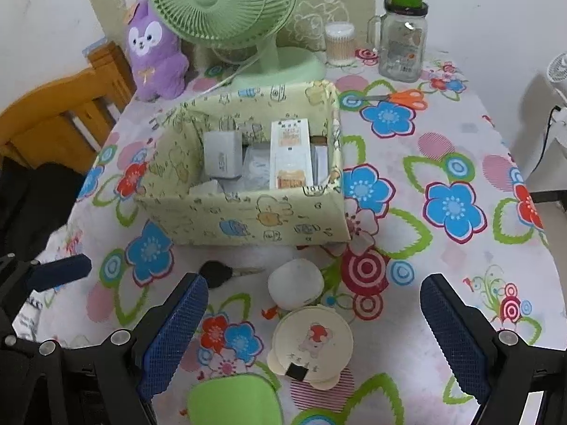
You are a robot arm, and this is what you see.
### Which way, left or right in the camera view, would the cream round compact at pixel (311,342) need to slide to close the horizontal gap with the purple plush at pixel (156,52)?
Left.

### From the camera's view, can you rule out the cream round compact at pixel (311,342) being to the right of the purple plush at pixel (156,52)?
No.

